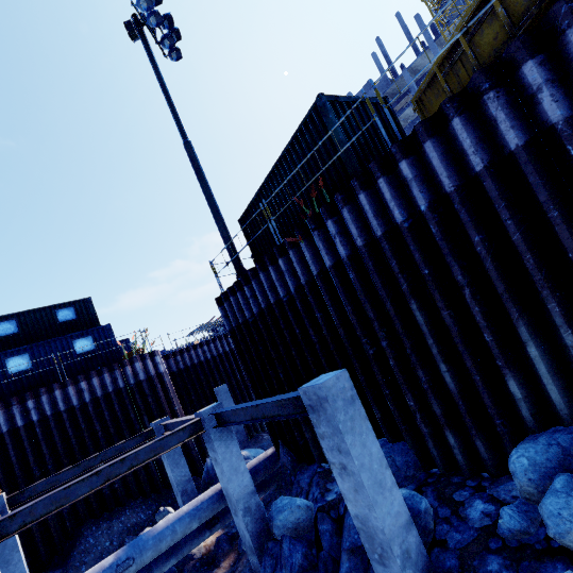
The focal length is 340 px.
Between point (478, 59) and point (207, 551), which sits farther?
point (207, 551)

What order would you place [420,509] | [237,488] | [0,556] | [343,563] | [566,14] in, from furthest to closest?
1. [0,556]
2. [237,488]
3. [343,563]
4. [420,509]
5. [566,14]

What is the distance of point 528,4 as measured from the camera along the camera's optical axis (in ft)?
17.3

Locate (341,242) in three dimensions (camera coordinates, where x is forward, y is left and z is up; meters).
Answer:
(7.34, -1.20, 0.94)

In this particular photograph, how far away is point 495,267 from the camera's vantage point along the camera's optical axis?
520 centimetres

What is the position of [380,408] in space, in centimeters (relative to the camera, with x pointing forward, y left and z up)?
(753, -212, -275)

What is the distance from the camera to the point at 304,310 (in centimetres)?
871

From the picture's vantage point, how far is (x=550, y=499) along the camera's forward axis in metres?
4.18

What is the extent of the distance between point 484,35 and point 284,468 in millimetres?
11486

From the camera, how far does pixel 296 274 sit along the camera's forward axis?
8.83m

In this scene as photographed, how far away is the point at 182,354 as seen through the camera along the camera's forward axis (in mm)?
22951

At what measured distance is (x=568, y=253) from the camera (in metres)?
4.50

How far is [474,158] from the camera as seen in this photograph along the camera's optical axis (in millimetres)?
5111

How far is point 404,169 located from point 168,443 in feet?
26.7

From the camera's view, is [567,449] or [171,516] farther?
[171,516]

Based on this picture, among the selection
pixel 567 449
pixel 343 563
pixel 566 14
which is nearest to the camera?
pixel 566 14

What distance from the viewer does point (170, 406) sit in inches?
692

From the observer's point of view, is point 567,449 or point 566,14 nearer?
point 566,14

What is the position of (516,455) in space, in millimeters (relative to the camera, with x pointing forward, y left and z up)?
(4870, -3394, -2493)

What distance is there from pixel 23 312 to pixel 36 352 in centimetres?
391

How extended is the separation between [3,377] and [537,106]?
21.6m

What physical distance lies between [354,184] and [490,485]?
598 cm

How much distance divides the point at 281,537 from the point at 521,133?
9.07m
